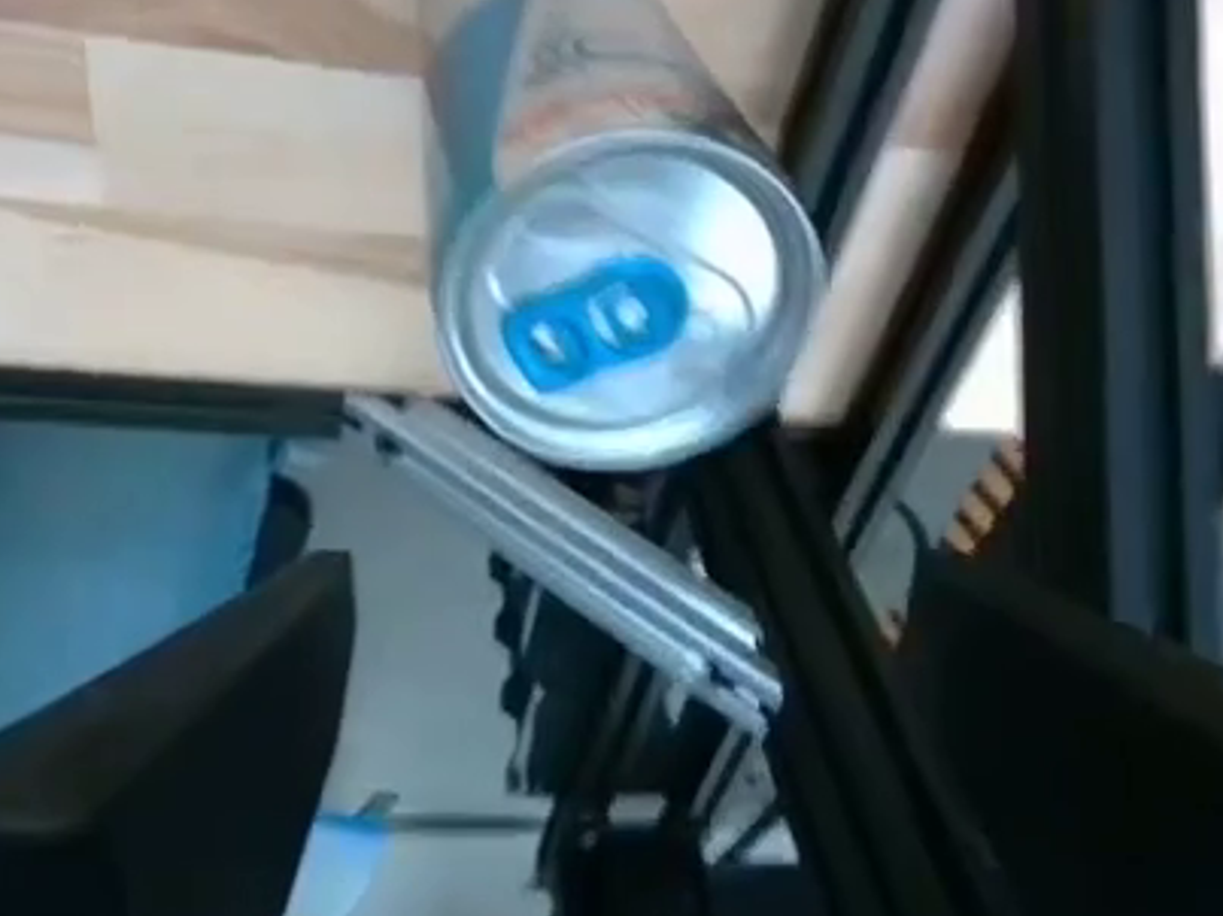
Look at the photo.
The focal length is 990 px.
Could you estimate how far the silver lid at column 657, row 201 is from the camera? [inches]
about 4.9 inches
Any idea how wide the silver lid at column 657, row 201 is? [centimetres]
about 5.1 centimetres
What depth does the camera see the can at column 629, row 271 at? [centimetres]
about 12.8 centimetres
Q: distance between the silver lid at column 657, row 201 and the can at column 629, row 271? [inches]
about 0.4 inches
